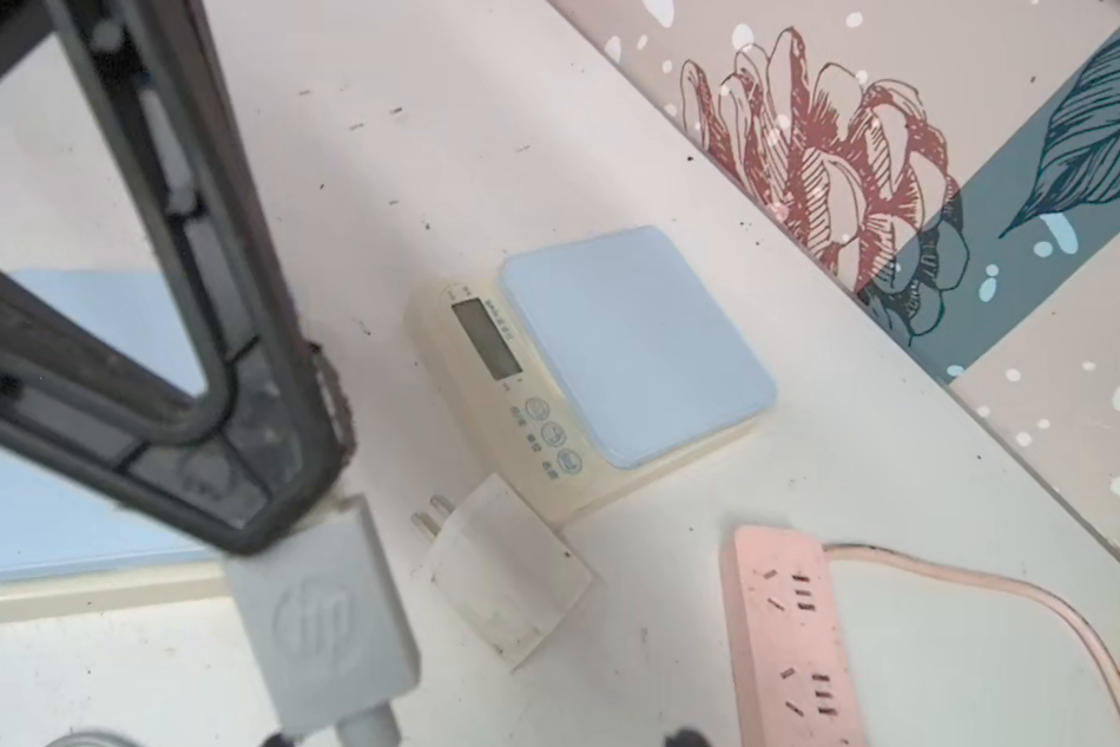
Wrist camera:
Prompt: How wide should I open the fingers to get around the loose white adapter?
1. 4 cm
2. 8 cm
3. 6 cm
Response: 3

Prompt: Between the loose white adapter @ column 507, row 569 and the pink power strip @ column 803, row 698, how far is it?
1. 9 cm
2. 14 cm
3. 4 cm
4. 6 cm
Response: 2

